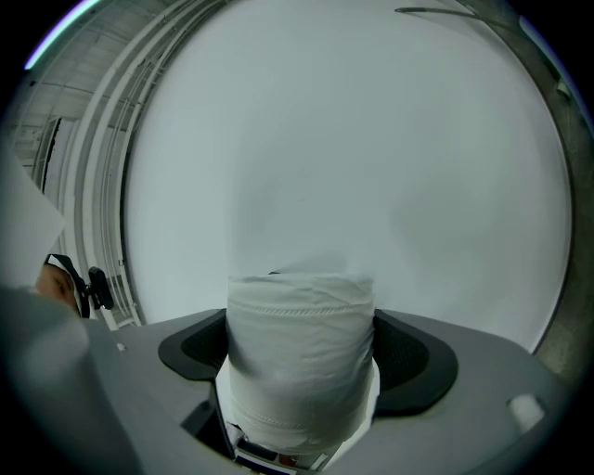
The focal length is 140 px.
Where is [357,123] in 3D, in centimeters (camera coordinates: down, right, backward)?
(-16.1, 8.4, -15.4)

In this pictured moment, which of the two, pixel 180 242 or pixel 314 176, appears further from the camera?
pixel 180 242

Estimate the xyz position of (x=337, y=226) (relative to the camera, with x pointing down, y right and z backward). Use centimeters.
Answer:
(-1.7, 5.5, -19.2)

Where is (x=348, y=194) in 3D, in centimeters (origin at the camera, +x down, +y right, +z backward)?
(-6.0, 6.9, -17.9)

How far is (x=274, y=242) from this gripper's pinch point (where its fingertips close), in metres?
0.125

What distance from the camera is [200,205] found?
0.249 m

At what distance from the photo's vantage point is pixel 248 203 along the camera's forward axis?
218 mm

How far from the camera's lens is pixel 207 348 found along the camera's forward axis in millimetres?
63

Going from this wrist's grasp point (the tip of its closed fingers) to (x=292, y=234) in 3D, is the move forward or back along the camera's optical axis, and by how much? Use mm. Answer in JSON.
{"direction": "forward", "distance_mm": 103}

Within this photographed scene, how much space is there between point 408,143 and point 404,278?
19.7cm

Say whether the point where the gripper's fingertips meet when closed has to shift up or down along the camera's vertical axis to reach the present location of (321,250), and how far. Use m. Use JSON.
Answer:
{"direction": "up", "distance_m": 0.035}

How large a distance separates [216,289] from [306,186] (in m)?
0.284

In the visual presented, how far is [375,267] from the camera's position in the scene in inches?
7.48

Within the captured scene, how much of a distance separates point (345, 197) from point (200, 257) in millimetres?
311

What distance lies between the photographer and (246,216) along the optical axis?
223mm

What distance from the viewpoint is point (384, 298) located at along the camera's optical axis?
19.4 cm

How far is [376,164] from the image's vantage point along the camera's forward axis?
0.528 ft

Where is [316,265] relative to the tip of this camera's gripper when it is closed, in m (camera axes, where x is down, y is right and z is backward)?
(-0.012, 0.036, -0.103)

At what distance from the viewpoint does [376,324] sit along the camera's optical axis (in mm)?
83

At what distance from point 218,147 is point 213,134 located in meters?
0.035

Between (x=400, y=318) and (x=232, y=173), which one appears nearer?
(x=400, y=318)

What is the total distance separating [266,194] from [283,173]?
0.041 meters

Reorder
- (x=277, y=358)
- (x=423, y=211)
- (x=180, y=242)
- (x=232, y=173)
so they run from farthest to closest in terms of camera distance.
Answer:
(x=180, y=242), (x=232, y=173), (x=423, y=211), (x=277, y=358)

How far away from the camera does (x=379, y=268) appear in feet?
0.620

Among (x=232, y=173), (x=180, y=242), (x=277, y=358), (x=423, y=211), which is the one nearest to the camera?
(x=277, y=358)

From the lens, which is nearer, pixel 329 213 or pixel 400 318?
pixel 400 318

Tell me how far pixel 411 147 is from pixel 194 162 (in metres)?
0.391
